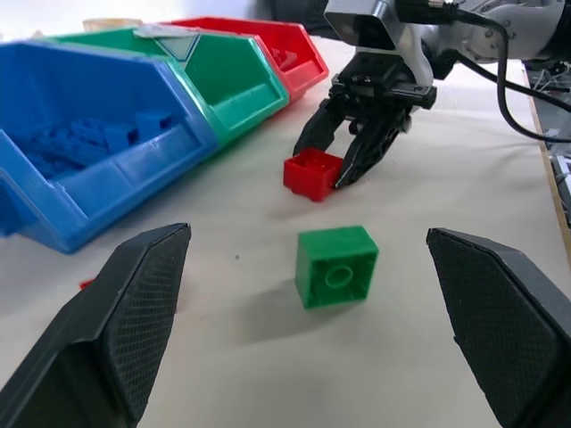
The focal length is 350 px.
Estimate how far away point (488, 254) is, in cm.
7.5
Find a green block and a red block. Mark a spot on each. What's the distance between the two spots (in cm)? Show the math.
Green block: at (335, 258), depth ≈ 14.9 cm
Red block: at (312, 171), depth ≈ 23.6 cm
Difference across the image ≈ 4.7 cm
Depth difference = 23.6 − 14.9 = 8.7 cm
Distance = √(difference across the image² + depth difference²) = √(4.7² + 8.7²) = 9.9 cm
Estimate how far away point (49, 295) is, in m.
0.169
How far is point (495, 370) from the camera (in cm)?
7.1
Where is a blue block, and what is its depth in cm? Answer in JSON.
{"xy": [76, 178], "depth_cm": 17.1}
